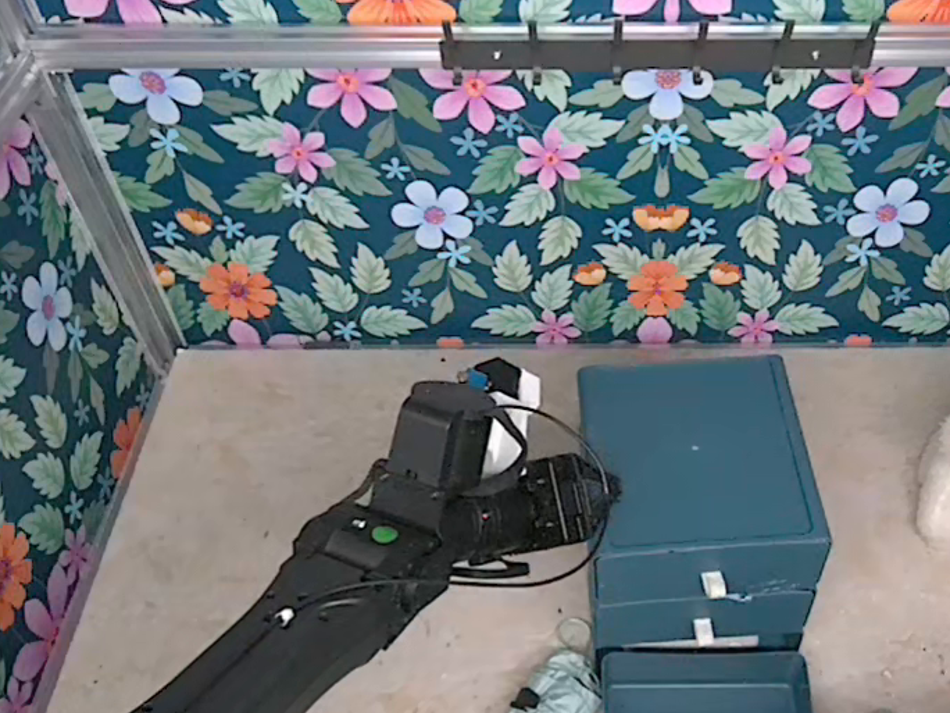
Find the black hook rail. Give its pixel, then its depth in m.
(703, 56), 0.936 m
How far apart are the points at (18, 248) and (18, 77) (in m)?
0.157
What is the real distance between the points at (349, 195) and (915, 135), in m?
0.599
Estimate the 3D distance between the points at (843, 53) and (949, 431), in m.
0.365
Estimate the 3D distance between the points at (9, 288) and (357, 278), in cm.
35.7
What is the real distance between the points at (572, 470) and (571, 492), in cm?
1.7
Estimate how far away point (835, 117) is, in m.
1.031
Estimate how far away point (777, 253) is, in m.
1.165
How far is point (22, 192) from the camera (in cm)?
98.3
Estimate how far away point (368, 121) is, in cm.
102.9
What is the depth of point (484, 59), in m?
0.935
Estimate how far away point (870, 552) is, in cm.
105.2
